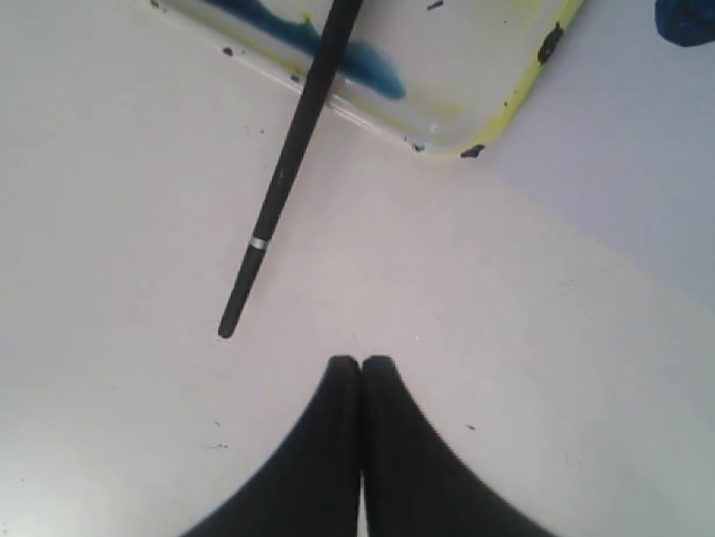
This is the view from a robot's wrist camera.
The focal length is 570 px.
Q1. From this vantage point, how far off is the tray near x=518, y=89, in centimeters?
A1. Close to 24.8 cm.

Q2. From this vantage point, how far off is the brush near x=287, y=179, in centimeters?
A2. Close to 26.7 cm.

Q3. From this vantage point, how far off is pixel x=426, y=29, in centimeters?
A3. Close to 25.3 cm.

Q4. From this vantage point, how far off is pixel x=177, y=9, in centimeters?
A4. Close to 26.2 cm.

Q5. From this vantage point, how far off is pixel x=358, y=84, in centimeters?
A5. Close to 26.4 cm.

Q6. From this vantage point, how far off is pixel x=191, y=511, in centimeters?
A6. Close to 36.5 cm.

